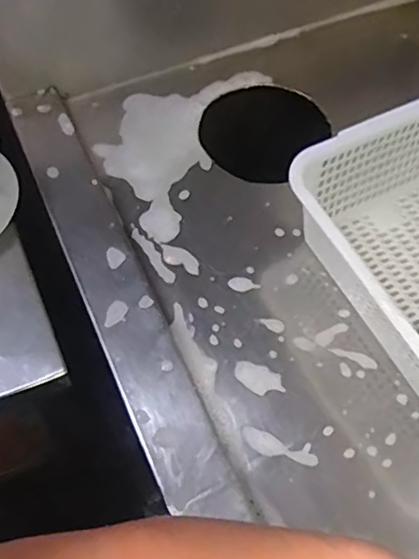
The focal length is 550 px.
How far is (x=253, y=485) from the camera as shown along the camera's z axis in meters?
0.544

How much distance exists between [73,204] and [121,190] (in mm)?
67

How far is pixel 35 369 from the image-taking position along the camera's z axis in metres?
0.554

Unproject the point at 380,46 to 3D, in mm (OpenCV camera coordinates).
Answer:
(247, -337, 870)

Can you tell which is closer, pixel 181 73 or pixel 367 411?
pixel 367 411

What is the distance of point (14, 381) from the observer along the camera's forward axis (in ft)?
1.792

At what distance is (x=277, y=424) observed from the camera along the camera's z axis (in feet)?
1.893

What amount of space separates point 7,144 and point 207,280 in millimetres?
279

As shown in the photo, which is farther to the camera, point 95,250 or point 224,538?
point 95,250

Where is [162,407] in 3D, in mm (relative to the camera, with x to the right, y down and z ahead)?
(-49, 132, 558)

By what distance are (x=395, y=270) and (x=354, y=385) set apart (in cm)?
15.4

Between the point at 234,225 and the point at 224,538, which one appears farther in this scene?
the point at 234,225

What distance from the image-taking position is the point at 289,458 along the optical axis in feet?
1.834

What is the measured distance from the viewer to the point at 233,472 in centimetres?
53.0

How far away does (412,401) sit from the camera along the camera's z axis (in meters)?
0.599

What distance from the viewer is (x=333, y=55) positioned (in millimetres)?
860

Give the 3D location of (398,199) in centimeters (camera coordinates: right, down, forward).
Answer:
(23.1, -9.6, 72.2)

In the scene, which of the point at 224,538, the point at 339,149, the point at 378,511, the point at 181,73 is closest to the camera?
the point at 224,538

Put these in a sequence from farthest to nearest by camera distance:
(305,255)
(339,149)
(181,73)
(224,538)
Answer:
(181,73), (305,255), (339,149), (224,538)

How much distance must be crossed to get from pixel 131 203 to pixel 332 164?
24.0cm

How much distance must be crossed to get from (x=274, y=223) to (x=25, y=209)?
0.298 meters

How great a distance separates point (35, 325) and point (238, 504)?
27.6cm

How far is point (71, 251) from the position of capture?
637mm
